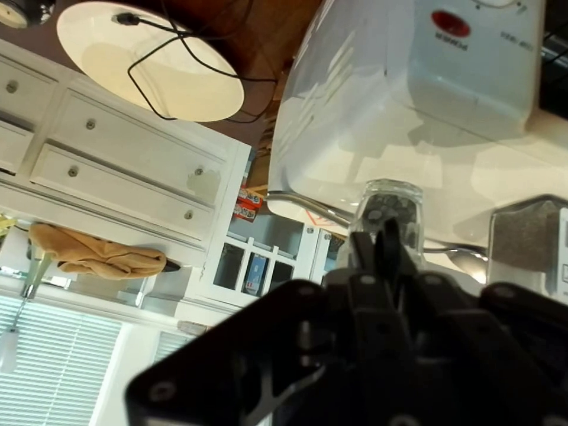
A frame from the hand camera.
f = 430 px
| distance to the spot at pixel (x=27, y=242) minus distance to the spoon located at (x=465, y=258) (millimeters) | 1332 |
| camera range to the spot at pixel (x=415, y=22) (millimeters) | 160 |
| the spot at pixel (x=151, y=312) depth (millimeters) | 1896 |
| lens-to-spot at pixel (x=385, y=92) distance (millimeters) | 175 |
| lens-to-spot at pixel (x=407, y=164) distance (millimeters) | 217 |
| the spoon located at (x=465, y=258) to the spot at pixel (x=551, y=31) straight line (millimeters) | 184 |
